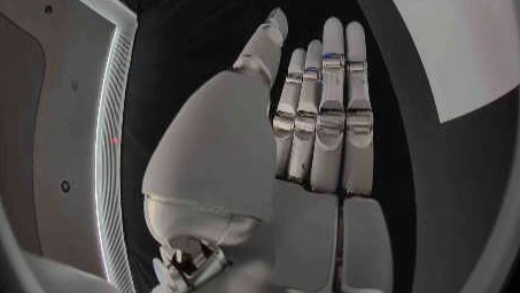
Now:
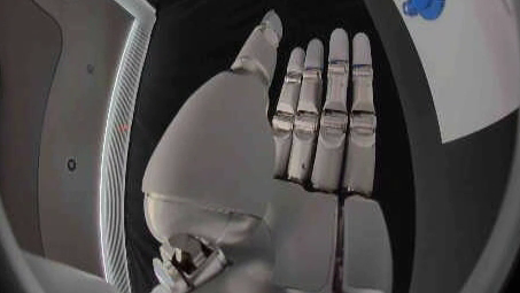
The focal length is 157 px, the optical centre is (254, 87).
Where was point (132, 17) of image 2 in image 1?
[113, 26]
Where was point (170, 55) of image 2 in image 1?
[154, 60]
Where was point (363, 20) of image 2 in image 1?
[348, 3]
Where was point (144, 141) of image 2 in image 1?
[134, 151]
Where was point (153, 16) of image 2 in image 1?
[134, 22]
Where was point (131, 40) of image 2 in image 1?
[114, 50]
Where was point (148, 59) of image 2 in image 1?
[133, 66]
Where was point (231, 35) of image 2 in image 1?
[213, 32]
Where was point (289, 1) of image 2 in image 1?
out of view
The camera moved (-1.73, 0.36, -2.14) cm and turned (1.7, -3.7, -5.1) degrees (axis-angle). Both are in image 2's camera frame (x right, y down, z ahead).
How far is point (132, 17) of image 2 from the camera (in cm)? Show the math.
Same point in image 1: (113, 26)
Lens distortion: too large to triangulate
Estimated depth ~ 134.0 cm
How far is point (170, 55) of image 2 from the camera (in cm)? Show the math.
Same point in image 1: (154, 60)
Lens distortion: too large to triangulate
Estimated depth ~ 119.1 cm
